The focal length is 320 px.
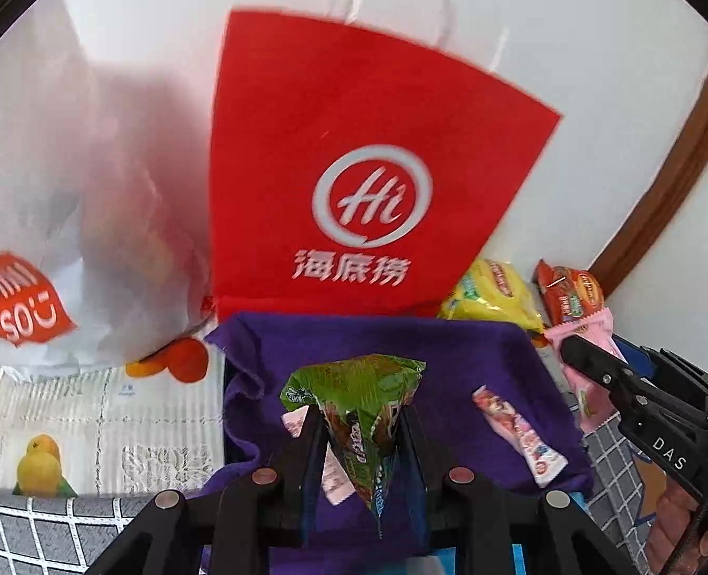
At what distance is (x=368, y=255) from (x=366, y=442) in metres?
0.180

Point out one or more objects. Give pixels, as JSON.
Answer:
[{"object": "grey checked cloth", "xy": [40, 535]}, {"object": "purple cloth", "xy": [377, 346]}]

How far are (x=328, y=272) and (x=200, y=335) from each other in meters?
0.139

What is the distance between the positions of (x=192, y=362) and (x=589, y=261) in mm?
699

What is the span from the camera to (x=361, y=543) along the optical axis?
0.168 meters

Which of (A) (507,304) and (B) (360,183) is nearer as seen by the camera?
(B) (360,183)

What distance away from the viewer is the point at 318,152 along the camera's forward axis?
0.189m

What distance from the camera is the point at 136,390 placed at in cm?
21.9

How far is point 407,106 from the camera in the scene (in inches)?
6.88

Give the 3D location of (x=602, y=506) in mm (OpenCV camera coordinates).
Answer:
(288, 237, 222)

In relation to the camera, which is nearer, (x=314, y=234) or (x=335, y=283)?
(x=314, y=234)

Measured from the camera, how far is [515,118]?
183 millimetres

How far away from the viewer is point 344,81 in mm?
157

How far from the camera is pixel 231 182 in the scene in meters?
0.189

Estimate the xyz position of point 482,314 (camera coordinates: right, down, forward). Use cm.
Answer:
(15.2, 2.9, 36.0)

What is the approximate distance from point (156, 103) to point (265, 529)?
11.77 inches

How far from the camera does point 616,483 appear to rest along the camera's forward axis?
247 millimetres

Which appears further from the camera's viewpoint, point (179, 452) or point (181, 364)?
point (181, 364)
